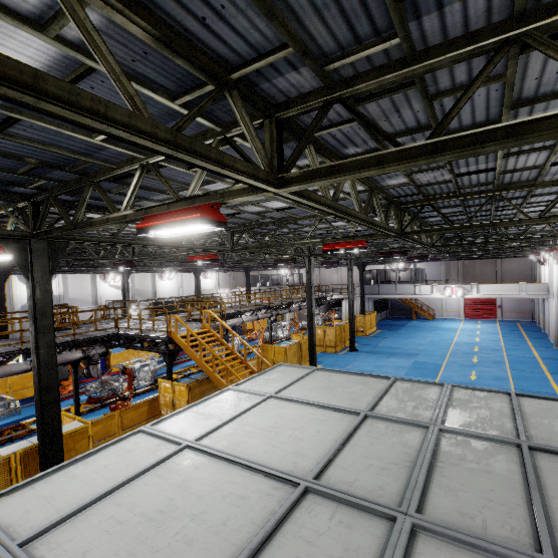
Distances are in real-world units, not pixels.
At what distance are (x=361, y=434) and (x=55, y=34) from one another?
571cm

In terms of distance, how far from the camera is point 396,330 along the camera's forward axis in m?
36.4

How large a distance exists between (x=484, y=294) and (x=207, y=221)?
113 feet

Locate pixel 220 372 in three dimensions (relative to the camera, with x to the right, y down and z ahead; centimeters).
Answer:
(-283, 462, 1571)

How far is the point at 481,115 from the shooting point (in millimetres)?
4938

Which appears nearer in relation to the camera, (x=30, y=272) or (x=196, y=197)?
(x=196, y=197)

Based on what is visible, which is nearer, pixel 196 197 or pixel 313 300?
pixel 196 197

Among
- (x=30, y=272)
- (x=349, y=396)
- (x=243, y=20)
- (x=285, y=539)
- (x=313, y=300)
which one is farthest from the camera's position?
(x=313, y=300)

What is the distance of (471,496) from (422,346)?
2754 centimetres

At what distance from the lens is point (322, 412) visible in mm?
5300

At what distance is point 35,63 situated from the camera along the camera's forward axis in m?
3.64

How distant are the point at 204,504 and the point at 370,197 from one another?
7427mm

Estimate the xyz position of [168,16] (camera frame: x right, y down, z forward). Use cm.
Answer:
(-99, -235, 302)

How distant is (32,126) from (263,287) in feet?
137

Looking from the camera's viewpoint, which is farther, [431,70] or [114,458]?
[114,458]

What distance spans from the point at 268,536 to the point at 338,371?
4872mm

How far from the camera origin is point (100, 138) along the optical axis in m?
5.34

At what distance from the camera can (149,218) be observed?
597cm

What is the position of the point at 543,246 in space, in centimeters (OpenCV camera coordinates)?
(1741, -211, 2036)

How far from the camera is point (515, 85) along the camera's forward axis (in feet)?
13.6

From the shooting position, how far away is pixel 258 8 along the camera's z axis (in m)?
2.84

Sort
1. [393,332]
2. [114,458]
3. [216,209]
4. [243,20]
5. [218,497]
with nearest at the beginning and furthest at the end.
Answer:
[243,20] → [218,497] → [114,458] → [216,209] → [393,332]

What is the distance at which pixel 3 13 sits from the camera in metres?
2.90
